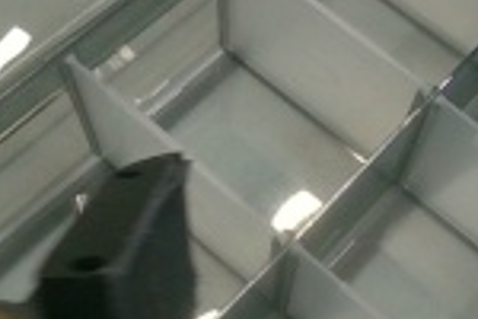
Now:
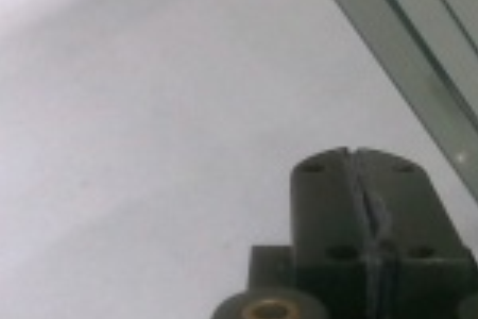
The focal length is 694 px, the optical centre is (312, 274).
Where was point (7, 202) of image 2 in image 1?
out of view
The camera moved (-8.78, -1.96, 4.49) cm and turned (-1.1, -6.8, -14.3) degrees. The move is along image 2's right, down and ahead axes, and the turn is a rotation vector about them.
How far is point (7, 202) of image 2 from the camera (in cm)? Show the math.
Match in image 1: out of view, so can't triangulate
Depth by eye ~ 13.0 cm
